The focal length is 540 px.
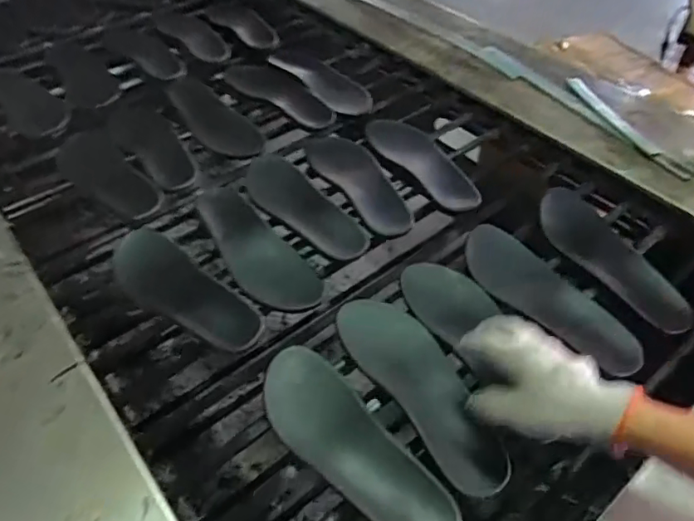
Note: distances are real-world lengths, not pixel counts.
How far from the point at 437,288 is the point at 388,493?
263 millimetres

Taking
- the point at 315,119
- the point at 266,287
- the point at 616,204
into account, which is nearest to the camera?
the point at 266,287

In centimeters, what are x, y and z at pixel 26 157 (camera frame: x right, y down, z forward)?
(-55.3, -17.9, 93.5)

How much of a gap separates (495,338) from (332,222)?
0.328 meters

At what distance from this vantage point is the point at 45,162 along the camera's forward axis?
0.942m

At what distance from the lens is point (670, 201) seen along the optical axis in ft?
2.608

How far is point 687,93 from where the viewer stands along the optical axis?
1104 mm

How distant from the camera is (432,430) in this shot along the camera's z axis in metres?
0.595

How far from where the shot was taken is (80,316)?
113.5 centimetres

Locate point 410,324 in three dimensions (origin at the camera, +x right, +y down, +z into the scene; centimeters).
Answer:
(8.0, 8.1, 68.5)

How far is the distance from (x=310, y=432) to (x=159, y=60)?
1000mm

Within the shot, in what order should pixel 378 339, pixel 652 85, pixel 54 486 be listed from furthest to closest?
pixel 652 85 → pixel 378 339 → pixel 54 486

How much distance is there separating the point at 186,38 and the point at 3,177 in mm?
483

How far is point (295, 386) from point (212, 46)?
2.912ft

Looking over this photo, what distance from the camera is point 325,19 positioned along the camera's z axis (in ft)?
3.915

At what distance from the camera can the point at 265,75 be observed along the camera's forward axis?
1.004 m

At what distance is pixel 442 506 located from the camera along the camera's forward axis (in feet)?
1.711

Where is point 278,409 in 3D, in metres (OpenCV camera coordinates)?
(-0.075, 0.163, 0.592)

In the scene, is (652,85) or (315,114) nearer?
(315,114)

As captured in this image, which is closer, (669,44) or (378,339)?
(378,339)

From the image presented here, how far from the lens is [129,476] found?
1.777 ft

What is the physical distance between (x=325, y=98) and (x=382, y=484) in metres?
0.687

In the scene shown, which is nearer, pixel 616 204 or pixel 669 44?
pixel 616 204
